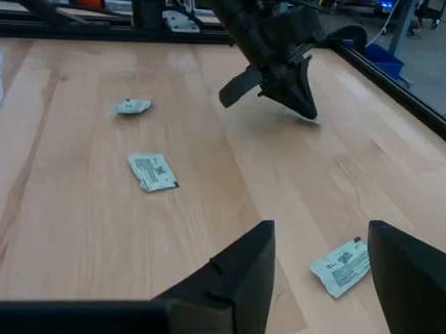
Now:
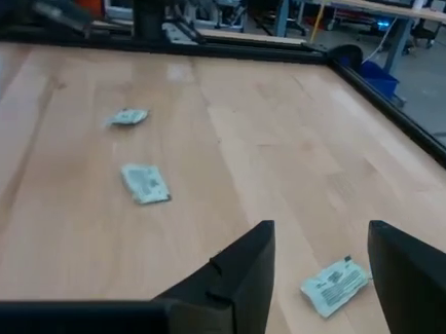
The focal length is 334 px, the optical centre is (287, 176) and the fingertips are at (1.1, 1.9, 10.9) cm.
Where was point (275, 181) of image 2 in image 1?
[281, 165]
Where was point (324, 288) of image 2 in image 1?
[334, 269]
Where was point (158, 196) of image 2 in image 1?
[165, 184]
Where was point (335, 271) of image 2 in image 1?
[345, 252]
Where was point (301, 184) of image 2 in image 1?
[307, 167]
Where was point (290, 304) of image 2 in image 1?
[301, 285]
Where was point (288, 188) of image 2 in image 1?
[294, 172]
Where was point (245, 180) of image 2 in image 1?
[250, 165]
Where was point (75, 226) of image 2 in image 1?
[85, 216]
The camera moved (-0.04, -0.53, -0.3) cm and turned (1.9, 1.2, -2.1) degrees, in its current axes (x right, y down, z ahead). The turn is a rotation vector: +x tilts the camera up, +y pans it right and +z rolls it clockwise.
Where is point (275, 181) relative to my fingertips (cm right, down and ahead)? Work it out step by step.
In image 1: (281, 165)
Lens distortion: small
Without the rotation = (281, 165) rotated by (-1.9, -1.2, 2.1) degrees = (274, 176)
Disparity in y = 176 - 181 = -5 px, too small to triangulate
Depth: about 36.5 cm
Right of the camera = (x - centre x) * depth / focal length = (275 - 287) * 36.5 / 334 = -1.3 cm
Down from the camera = (y - centre y) * depth / focal length = (181 - 176) * 36.5 / 334 = 0.5 cm
From the fingertips = (right, down, depth) - fingertips = (-1.3, 0.5, 36.5) - (1.1, 1.9, 10.9) = (-2.4, -1.4, 25.6) cm
Between the fingers? no
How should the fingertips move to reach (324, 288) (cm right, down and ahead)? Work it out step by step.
In image 1: (334, 269)
Lens distortion: small
Without the rotation = (334, 269) rotated by (-1.9, -1.2, 2.1) degrees = (324, 282)
Disparity in y = 282 - 288 = -6 px, too small to triangulate
Depth: about 26.2 cm
Right of the camera = (x - centre x) * depth / focal length = (324 - 287) * 26.2 / 334 = 2.9 cm
Down from the camera = (y - centre y) * depth / focal length = (288 - 176) * 26.2 / 334 = 8.8 cm
From the fingertips = (right, down, depth) - fingertips = (2.9, 8.8, 26.2) - (1.1, 1.9, 10.9) = (1.8, 6.9, 15.3) cm
Between the fingers? no
